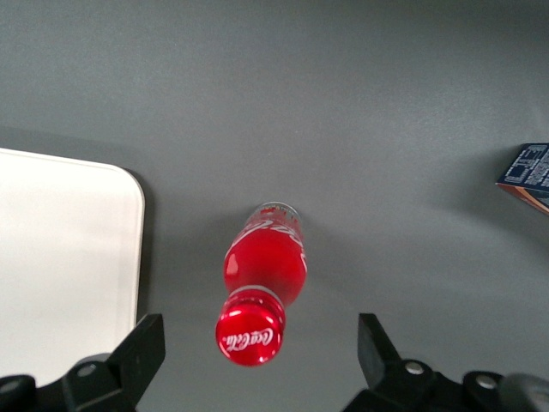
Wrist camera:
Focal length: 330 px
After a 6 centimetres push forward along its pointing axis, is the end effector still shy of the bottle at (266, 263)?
no
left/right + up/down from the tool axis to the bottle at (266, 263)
right: 0.3 centimetres and up: 1.9 centimetres
